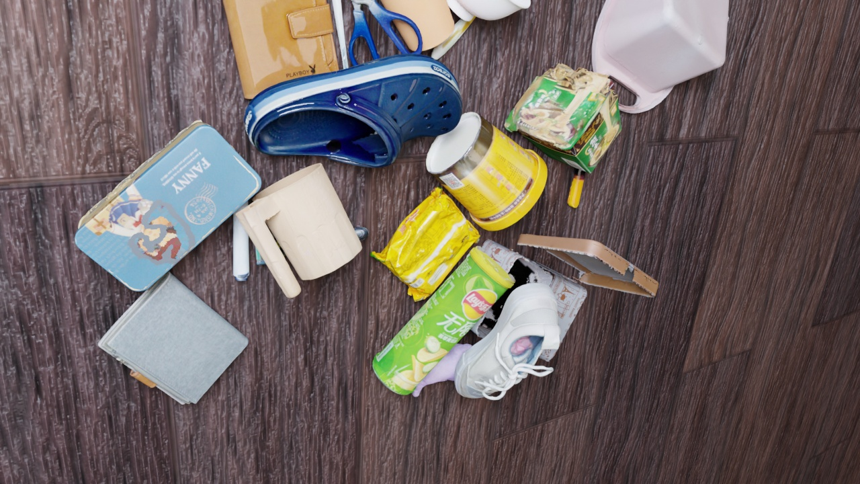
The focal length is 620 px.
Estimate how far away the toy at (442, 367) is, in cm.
90.8
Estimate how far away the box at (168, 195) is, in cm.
61.3
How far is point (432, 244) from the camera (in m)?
0.791
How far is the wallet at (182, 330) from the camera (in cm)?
68.3
